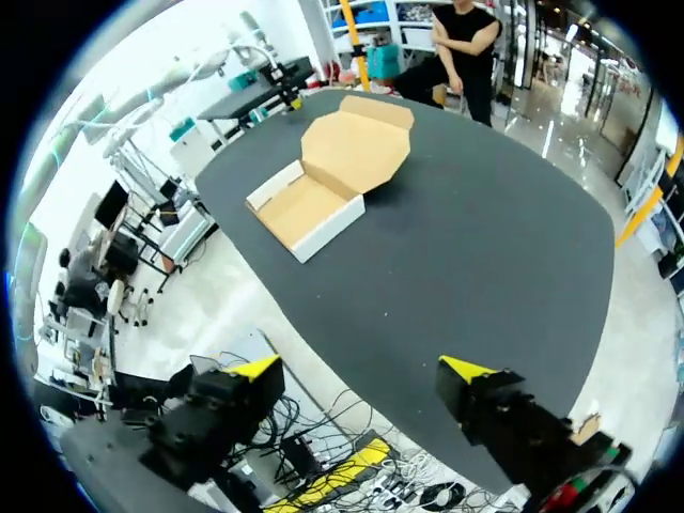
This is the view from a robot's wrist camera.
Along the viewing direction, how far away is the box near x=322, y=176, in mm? 410 millimeters
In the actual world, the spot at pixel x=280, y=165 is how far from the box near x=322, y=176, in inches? 7.1 inches
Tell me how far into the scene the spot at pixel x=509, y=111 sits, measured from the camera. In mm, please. 1534 millimeters
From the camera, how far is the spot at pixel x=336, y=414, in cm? 86.3 centimeters
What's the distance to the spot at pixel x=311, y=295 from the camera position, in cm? 33.3 centimeters
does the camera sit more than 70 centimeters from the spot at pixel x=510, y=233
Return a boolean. false
